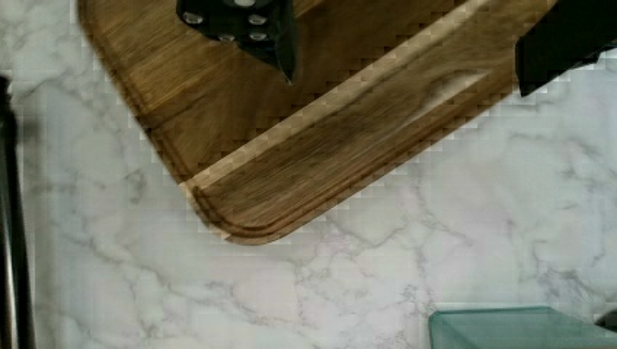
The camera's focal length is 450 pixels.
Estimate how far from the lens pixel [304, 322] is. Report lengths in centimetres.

Pixel [304, 322] sits about 40.1 centimetres away.

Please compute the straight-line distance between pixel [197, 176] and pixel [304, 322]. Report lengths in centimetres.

Straight line: 16.1 centimetres.

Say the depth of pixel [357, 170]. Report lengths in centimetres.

Pixel [357, 170] sits about 40.0 centimetres away.

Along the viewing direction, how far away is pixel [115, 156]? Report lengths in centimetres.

Estimated at 42.1 centimetres.

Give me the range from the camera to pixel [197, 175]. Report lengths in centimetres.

Around 40.2 centimetres.

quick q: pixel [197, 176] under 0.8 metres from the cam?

yes

